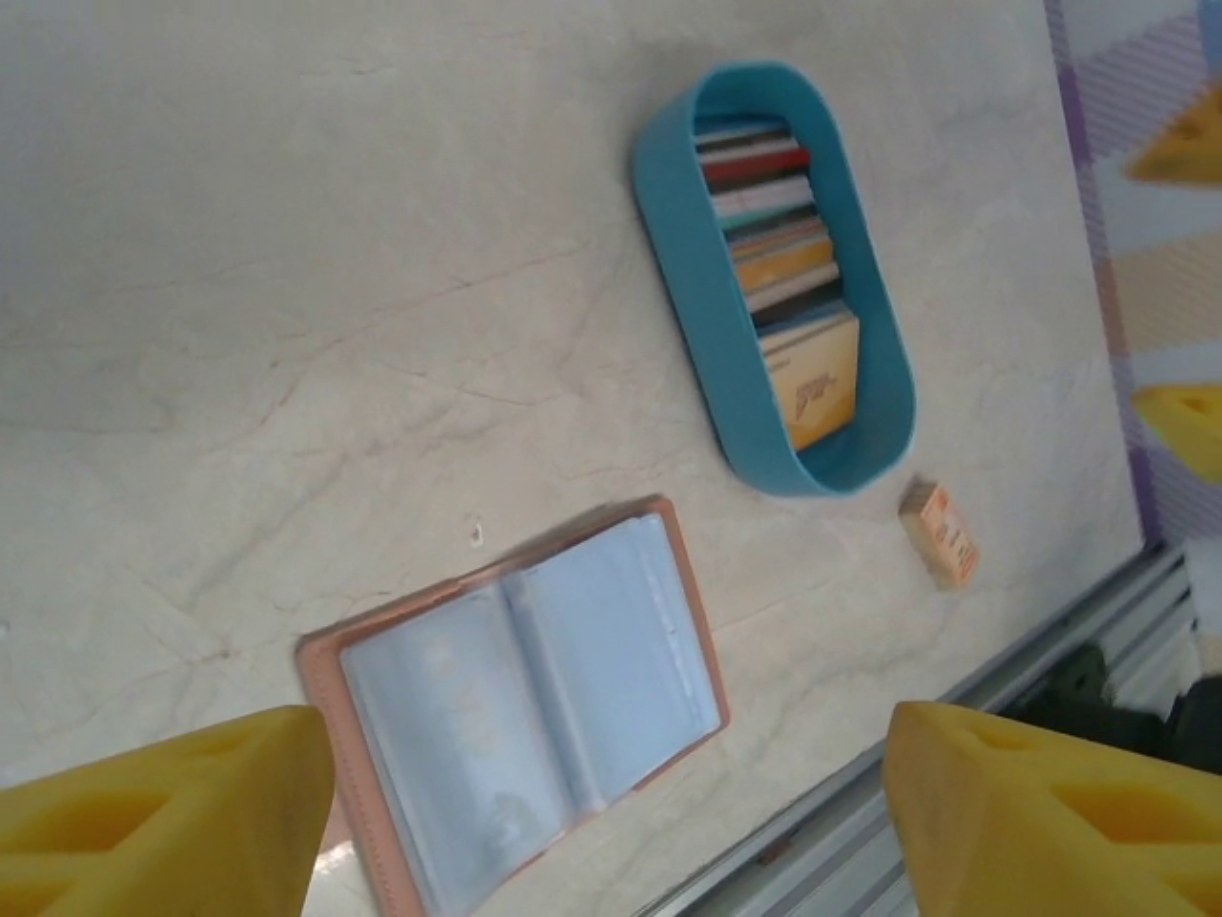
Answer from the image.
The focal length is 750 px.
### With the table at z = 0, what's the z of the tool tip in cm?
The drop is 17.0 centimetres.

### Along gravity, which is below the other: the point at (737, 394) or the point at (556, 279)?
The point at (556, 279) is lower.

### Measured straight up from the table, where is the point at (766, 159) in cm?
Its height is 2.8 centimetres.

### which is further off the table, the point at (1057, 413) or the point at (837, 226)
The point at (837, 226) is higher.

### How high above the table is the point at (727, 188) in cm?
Its height is 2.8 centimetres.

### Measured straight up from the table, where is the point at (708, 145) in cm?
It's 2.6 centimetres up.

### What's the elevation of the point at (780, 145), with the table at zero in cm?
It's 2.8 centimetres up.

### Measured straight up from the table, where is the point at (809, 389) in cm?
It's 2.1 centimetres up.

